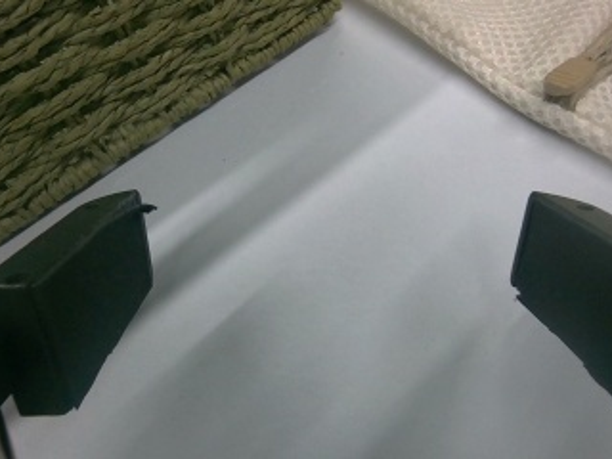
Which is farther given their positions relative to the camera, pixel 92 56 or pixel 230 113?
pixel 230 113

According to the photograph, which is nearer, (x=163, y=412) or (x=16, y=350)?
(x=16, y=350)

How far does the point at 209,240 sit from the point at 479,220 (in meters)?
0.083

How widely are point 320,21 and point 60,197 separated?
0.118 metres

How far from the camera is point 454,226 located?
12.6 cm

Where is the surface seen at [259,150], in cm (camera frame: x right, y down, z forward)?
(-1.6, -2.8, 14.5)

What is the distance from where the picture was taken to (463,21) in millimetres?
162

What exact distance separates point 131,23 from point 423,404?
0.130 m

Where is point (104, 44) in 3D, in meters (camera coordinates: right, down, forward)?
(-0.057, -0.052, 0.116)

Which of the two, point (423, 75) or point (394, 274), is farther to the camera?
point (423, 75)

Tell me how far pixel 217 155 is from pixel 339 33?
0.259 feet

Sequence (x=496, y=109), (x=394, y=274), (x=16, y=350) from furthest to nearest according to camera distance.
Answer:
(x=496, y=109), (x=394, y=274), (x=16, y=350)

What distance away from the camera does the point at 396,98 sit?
15.4 centimetres

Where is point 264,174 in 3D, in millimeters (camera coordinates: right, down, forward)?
(-14, -18, 139)

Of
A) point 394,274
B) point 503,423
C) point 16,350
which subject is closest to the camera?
point 16,350

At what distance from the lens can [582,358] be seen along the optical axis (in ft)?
0.252

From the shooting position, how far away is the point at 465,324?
0.111 meters

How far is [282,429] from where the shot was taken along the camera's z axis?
0.330 feet

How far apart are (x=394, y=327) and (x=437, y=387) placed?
18 mm

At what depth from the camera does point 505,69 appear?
149mm

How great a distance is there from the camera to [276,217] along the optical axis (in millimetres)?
131

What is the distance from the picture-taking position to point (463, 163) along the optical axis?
0.138m

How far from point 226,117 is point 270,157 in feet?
0.086
